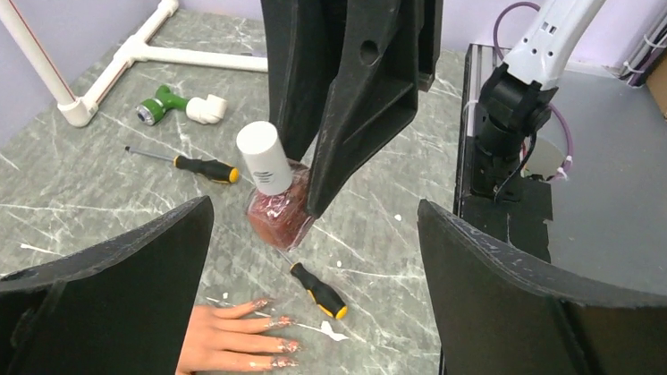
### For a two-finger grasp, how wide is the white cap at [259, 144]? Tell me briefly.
I'd say 1.5 cm.

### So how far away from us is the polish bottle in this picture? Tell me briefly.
The depth is 17.1 cm.

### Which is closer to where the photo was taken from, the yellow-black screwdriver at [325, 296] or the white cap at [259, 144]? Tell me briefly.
The white cap is nearer the lens.

